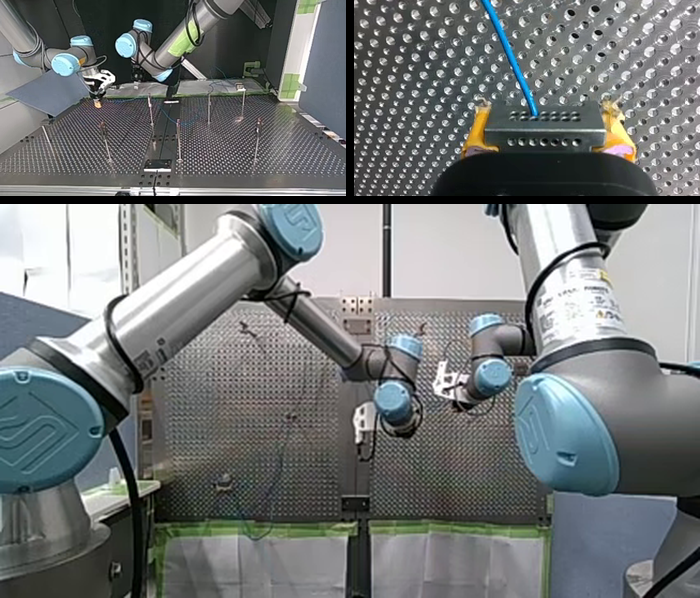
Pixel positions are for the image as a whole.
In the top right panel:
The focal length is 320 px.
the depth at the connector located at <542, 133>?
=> 10.8 cm
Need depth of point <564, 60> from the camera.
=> 28.6 cm
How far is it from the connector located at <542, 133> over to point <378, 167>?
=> 39.4 cm
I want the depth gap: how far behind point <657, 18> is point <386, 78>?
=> 10.6 cm
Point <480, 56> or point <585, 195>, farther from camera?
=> Point <480, 56>
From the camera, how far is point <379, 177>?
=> 44.8 cm
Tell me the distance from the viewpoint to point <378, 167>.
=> 43.7 cm
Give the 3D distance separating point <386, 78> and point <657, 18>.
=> 27.4 cm
